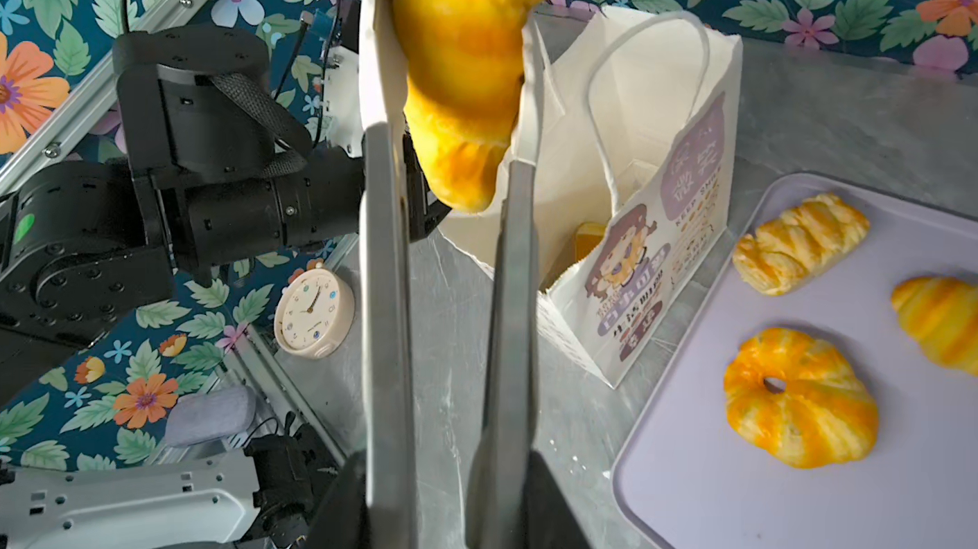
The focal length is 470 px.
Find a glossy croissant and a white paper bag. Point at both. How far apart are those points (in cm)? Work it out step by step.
Glossy croissant: at (810, 423), depth: about 37.8 cm
White paper bag: at (671, 163), depth: about 33.3 cm
Gap across the image: about 23.6 cm
Depth gap = 37.8 - 33.3 = 4.5 cm
Total distance = sqrt(gap across the image^2 + depth gap^2) = sqrt(23.6^2 + 4.5^2) = 24.0 cm
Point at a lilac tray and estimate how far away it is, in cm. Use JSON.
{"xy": [921, 541], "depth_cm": 35.1}
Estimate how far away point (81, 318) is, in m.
0.226
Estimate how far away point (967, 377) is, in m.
0.381
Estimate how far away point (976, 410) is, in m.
0.369
